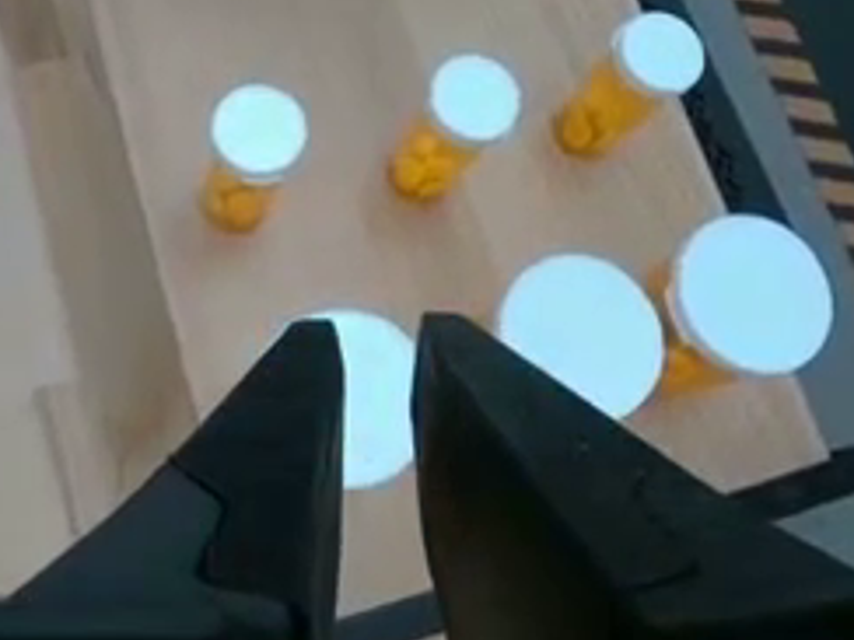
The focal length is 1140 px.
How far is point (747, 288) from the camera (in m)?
0.313
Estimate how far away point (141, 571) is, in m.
0.060
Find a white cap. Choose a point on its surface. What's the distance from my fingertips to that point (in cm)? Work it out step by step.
Where the fingertips would meet: at (377, 363), depth ≈ 10.9 cm
White cap: at (579, 323), depth ≈ 29.9 cm
Forward = object depth - fingertip depth = 29.9 - 10.9 = 19.0 cm
Right of the fingertips ≈ 7.2 cm
Down from the fingertips ≈ 2.2 cm
Total distance = √(forward² + right² + down²) = √(19.0² + 7.2² + 2.2²) = 20.4 cm
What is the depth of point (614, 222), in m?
0.386
